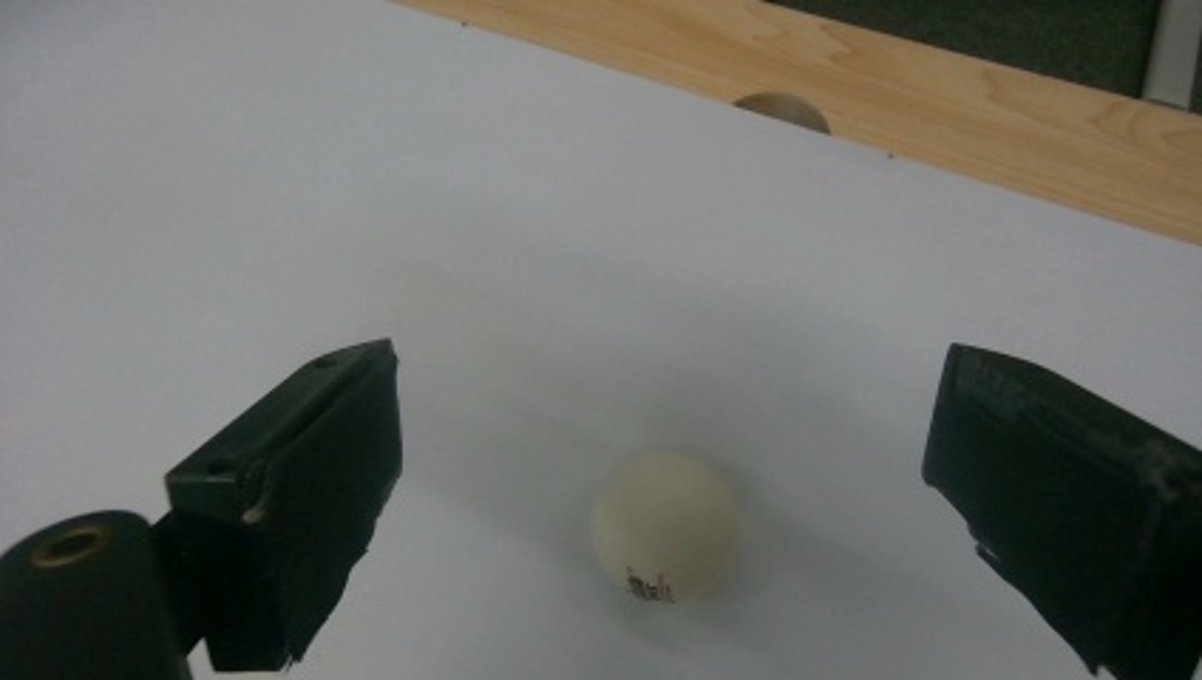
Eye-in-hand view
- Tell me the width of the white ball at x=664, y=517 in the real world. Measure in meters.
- I'd put it at 0.039 m.
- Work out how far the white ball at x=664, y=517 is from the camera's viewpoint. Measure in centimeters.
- Roughly 15.7 cm.
